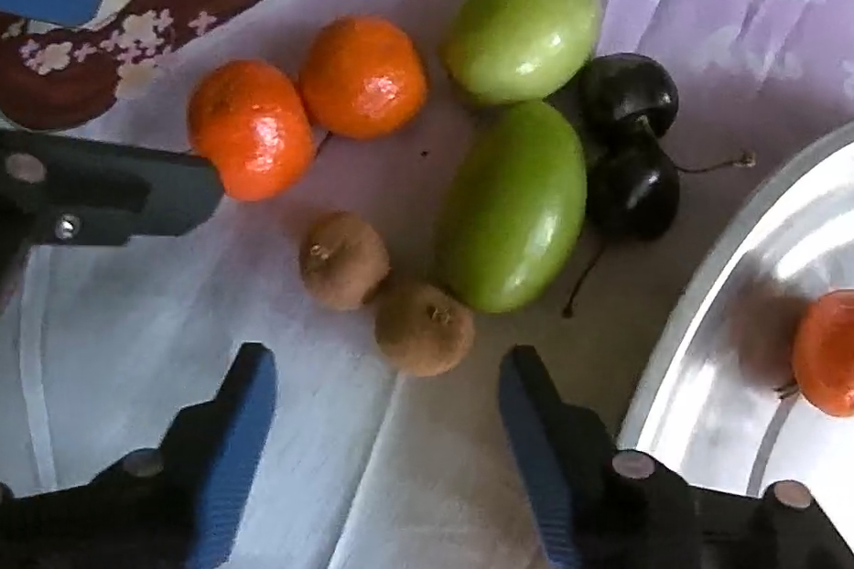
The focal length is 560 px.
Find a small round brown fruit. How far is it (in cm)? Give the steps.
Position in the image: (342, 256)
Opposite edges: (316, 300), (368, 224)
Apparent size = sqrt((368 - 316)^2 + (300 - 224)^2) = 92 px
Real size ≈ 2.5 cm
Distance = focal length * real size / apparent size = 560 * 2.5 / 92 = 15.2 cm
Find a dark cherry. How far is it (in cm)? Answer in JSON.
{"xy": [627, 95], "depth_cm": 14.2}
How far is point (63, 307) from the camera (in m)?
0.17
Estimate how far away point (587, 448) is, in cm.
8.1
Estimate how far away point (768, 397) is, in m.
0.13
